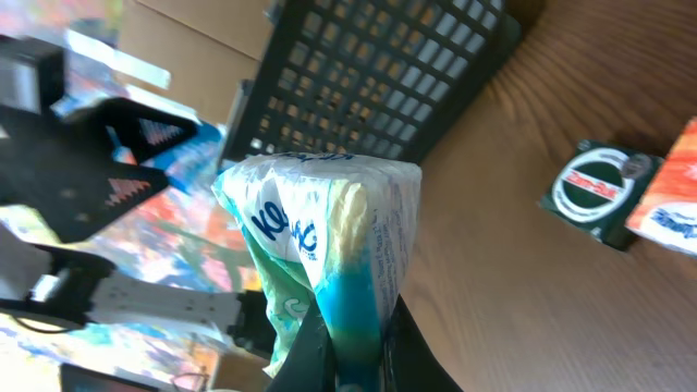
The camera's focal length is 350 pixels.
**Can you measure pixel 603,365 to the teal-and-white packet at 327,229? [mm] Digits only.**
250

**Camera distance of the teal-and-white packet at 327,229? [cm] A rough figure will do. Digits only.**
7

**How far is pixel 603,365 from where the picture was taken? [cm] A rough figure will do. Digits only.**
22

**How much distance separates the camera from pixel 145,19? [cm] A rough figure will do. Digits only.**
80

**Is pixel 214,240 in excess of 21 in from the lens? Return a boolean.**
true

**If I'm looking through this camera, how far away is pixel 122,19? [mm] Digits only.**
807

